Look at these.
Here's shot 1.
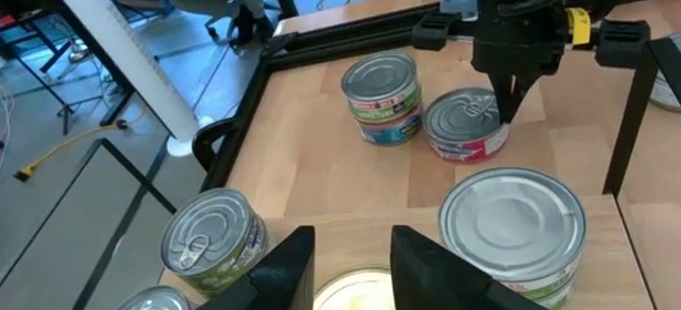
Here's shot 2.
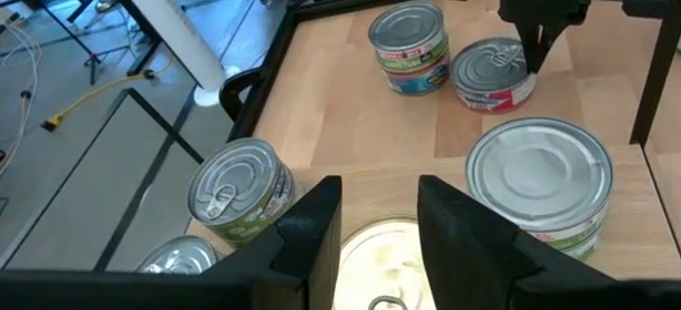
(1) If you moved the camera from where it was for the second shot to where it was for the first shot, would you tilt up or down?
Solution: Up
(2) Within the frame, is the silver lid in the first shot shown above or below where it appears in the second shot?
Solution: Below
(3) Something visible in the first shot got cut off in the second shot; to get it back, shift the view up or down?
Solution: Up
